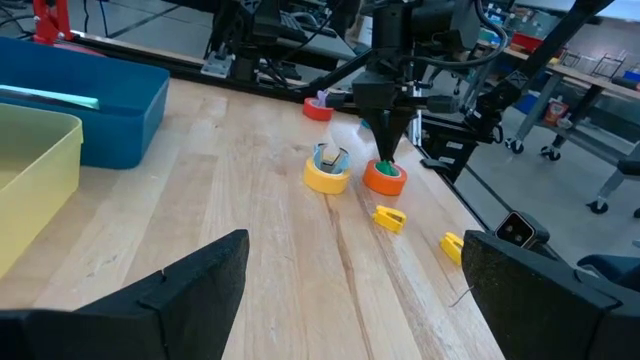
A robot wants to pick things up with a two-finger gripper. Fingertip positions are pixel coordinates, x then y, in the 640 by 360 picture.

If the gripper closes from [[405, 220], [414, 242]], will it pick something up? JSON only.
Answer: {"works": false, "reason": "slips"}

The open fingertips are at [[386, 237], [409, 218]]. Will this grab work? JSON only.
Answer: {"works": true}

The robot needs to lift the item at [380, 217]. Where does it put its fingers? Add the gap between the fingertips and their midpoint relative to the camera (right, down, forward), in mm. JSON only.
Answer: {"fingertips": [[361, 209], [413, 234]], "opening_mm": 70, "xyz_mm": [79, 48, 402]}

